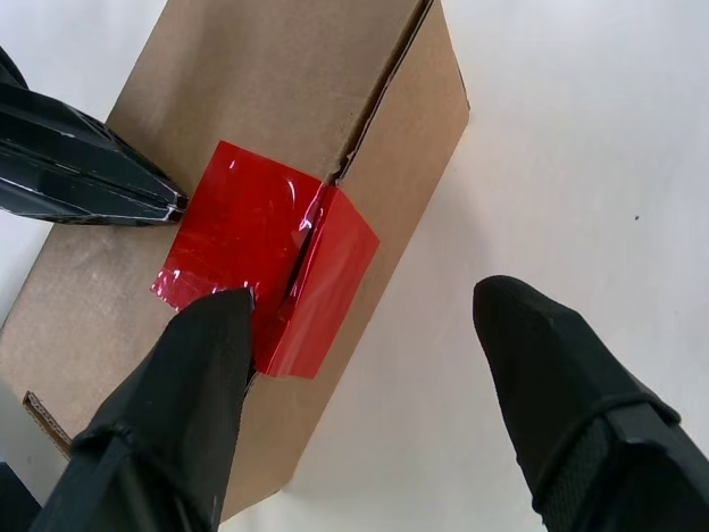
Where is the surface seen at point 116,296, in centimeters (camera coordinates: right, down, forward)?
(-6.7, 0.8, 12.4)

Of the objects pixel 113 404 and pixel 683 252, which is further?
pixel 683 252

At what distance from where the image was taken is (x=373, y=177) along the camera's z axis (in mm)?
123

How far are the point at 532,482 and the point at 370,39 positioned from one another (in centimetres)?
10.1

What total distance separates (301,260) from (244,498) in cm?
9.0

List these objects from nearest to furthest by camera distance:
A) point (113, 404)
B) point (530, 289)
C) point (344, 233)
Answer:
point (113, 404), point (530, 289), point (344, 233)

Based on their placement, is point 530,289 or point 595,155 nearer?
point 530,289

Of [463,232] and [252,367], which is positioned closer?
[252,367]

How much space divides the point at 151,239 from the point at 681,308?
15.4cm

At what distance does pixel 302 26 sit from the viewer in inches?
4.65

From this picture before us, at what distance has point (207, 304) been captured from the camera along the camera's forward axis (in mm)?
84

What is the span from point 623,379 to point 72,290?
0.457 ft

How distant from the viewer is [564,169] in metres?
0.15

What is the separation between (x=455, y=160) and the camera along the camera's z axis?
16.7 cm

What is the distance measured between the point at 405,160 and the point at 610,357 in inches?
3.35

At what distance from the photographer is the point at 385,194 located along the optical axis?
0.13m

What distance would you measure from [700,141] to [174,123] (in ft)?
0.53

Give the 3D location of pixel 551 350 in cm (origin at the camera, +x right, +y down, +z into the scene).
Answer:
(3.0, 1.3, 6.9)

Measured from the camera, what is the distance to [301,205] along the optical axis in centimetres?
10.9

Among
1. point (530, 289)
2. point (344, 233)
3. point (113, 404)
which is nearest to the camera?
point (113, 404)

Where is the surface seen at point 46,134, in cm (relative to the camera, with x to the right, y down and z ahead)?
(-7.7, -3.3, 10.9)

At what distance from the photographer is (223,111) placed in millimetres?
124

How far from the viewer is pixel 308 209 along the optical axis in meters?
0.11
